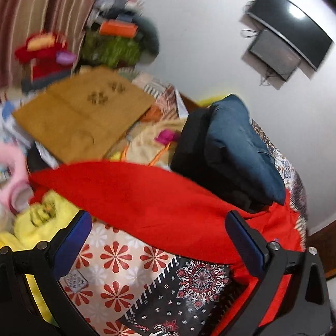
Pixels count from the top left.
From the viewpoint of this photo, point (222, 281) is 21 cm away.
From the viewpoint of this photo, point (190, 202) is 26 cm away.
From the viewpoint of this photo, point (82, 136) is 39 cm away.
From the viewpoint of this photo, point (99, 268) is 16 cm away.
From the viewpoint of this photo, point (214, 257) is 22 cm away.
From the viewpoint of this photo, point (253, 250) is 7 cm away.
